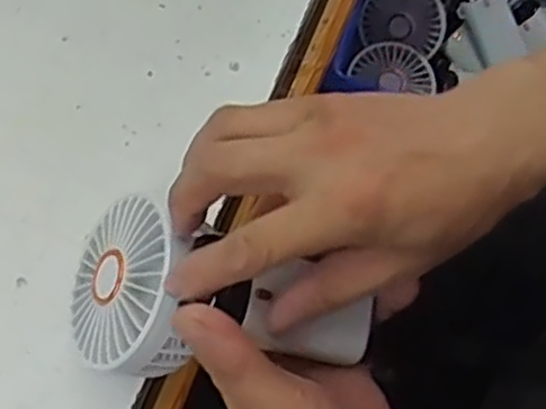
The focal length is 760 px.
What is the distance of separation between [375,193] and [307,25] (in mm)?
214

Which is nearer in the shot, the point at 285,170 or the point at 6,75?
the point at 285,170

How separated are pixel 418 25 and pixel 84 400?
0.528m

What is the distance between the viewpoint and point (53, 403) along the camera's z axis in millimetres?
412

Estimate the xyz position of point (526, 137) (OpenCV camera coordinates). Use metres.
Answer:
(0.106, -0.028, 0.315)

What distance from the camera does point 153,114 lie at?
450 millimetres

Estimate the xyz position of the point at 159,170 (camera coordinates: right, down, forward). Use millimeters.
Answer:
(-66, -20, 443)

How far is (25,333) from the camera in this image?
0.419 m

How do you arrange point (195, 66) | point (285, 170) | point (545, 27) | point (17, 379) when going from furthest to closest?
point (545, 27) > point (195, 66) > point (17, 379) > point (285, 170)

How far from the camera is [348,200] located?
11.04 inches

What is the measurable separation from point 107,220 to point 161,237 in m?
0.053

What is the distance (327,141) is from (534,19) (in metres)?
0.594

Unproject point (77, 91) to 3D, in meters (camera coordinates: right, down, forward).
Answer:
(-0.117, -0.067, 0.453)

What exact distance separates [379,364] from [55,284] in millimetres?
244

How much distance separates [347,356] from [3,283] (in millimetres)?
201

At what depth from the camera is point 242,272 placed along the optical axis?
29.4 cm

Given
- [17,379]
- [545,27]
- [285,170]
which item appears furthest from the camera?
[545,27]

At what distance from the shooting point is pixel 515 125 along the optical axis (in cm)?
31.7

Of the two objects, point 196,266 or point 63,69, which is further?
point 63,69

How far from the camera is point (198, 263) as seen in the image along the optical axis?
303 mm

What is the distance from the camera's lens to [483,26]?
790 mm

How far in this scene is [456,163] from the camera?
30.0 cm

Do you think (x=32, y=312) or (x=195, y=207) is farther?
(x=32, y=312)
